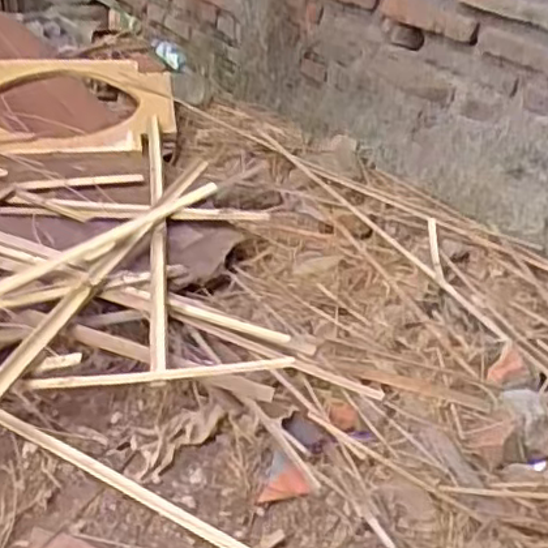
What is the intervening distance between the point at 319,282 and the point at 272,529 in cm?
46.3

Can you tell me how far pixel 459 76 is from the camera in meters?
1.620

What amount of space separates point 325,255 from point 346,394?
34.6 cm

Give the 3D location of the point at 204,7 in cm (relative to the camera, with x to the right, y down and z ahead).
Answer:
(-18.2, -69.7, 208.0)

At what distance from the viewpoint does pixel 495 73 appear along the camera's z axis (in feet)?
5.109

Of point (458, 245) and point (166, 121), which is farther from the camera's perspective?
point (166, 121)

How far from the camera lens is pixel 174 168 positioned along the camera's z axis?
164.3 centimetres

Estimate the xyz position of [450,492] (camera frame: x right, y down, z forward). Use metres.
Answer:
(0.243, 0.300, 1.087)

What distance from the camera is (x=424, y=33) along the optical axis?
1.617 metres

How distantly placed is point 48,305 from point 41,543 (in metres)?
0.374

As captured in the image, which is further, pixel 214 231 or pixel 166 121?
pixel 166 121

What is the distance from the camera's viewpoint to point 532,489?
3.618 ft

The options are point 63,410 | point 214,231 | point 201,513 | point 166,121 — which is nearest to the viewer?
point 201,513

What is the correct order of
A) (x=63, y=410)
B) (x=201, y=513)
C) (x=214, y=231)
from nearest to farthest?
(x=201, y=513) < (x=63, y=410) < (x=214, y=231)

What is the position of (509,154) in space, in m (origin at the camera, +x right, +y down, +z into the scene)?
(0.463, -0.235, 1.567)

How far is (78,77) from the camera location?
1.916 metres

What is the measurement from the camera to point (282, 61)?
1.945 metres

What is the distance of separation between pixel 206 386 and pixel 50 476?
0.865 ft

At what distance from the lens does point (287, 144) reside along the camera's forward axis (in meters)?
1.750

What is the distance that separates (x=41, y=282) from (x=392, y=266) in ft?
2.058

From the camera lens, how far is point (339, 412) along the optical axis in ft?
3.922

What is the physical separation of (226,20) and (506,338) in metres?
1.114

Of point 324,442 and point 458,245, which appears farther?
point 458,245
